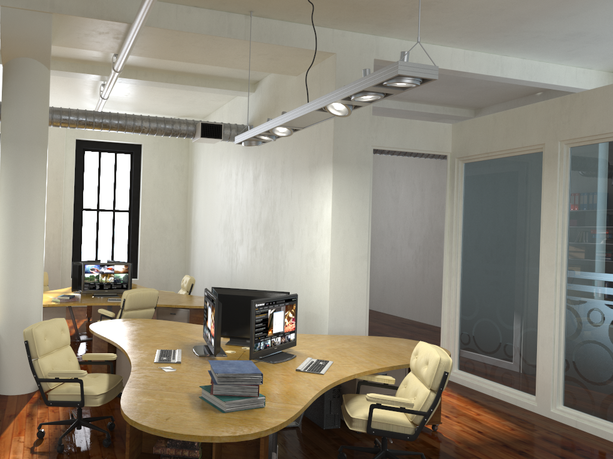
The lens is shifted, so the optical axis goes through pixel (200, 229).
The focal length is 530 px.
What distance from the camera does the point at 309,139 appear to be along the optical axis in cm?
722

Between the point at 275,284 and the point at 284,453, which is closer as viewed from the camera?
the point at 284,453

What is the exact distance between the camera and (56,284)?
12.1m

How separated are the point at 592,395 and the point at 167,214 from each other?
9344mm

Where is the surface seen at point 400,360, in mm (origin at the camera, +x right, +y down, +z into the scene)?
(1837, 1200, 4868)

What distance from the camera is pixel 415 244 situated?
12.0 meters

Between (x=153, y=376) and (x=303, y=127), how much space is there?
8.83 ft

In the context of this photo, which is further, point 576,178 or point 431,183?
point 431,183

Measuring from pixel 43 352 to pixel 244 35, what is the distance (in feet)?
13.8

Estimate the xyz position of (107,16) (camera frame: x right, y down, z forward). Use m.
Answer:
(-1.02, -2.33, 5.81)

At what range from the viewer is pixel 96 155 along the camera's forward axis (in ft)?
66.7

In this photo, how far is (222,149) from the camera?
35.2 ft

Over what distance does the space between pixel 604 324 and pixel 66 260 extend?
1012 cm

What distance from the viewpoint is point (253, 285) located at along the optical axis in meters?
8.94

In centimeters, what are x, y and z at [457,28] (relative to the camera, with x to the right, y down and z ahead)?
(313, -245, 646)

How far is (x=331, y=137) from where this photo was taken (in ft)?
21.8

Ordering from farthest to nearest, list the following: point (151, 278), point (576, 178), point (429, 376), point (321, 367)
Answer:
point (151, 278) → point (576, 178) → point (321, 367) → point (429, 376)

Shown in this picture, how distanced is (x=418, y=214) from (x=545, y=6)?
6.63 metres

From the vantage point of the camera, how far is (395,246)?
41.7 feet

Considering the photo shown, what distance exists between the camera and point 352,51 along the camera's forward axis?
667 centimetres

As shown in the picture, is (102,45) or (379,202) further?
(379,202)

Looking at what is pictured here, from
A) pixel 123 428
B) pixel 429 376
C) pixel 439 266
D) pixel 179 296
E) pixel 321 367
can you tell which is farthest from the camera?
pixel 439 266

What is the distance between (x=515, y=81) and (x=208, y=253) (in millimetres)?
6338
